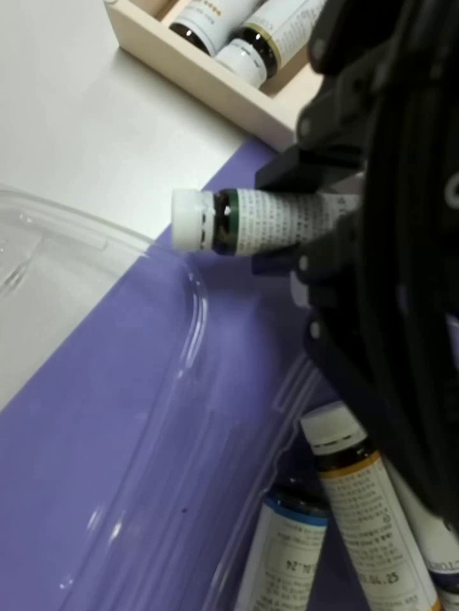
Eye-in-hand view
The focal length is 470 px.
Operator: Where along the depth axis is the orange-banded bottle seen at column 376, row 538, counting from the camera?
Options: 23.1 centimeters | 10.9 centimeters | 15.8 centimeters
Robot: 15.8 centimeters
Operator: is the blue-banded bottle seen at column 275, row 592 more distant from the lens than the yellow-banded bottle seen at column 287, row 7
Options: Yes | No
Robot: No
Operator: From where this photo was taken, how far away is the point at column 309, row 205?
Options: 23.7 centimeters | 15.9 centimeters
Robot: 15.9 centimeters
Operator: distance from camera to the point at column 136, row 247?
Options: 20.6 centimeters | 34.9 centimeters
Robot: 20.6 centimeters
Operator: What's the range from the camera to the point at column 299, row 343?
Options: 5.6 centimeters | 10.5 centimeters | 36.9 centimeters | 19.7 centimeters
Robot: 19.7 centimeters
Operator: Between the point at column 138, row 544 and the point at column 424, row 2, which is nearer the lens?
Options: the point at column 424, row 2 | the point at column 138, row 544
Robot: the point at column 424, row 2
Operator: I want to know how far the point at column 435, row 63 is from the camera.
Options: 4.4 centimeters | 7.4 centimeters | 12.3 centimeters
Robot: 7.4 centimeters
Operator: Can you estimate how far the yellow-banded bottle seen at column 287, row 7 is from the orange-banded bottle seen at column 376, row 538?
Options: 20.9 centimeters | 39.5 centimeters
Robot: 20.9 centimeters
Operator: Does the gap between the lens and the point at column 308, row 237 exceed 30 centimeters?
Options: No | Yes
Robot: No
